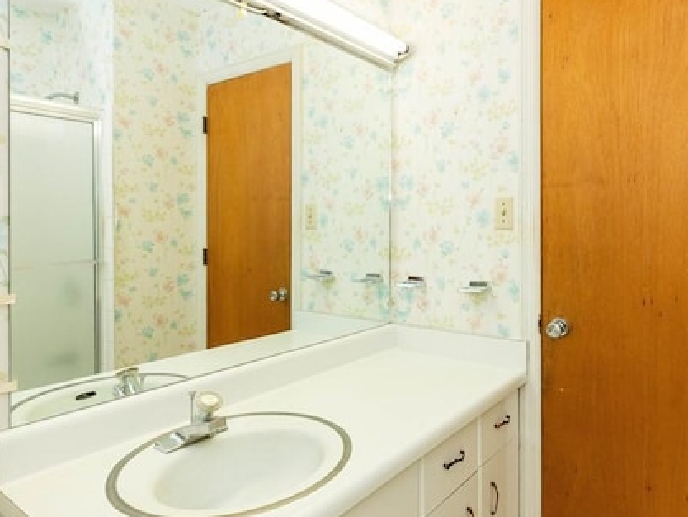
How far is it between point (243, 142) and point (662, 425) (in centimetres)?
150

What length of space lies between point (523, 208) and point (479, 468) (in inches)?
32.2

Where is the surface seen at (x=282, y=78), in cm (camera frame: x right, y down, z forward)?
(-20, -60, 158)

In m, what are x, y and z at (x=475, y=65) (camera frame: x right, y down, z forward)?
(0.48, -0.70, 1.62)

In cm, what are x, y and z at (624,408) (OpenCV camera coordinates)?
(86, 46, 138)

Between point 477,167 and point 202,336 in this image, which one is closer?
point 202,336

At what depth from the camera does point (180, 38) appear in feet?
4.28

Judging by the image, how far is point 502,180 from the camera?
5.19ft

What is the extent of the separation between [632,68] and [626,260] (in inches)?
22.9

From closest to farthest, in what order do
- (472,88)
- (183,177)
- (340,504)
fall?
(340,504) → (183,177) → (472,88)

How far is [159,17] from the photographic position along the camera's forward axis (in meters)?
1.26

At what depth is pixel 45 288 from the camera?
1109 mm

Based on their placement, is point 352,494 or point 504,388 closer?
point 352,494

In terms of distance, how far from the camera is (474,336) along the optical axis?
1.69 m

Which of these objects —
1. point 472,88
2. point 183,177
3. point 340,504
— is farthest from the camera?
point 472,88

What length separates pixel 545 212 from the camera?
1.50 m

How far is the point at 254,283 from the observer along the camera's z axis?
1.52 m

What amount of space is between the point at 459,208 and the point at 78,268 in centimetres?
118

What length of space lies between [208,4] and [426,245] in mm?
1075

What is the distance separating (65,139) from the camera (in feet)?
3.68

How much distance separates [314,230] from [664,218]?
112 centimetres

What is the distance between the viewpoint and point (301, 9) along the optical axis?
1.49 metres

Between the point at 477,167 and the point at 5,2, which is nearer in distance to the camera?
the point at 5,2
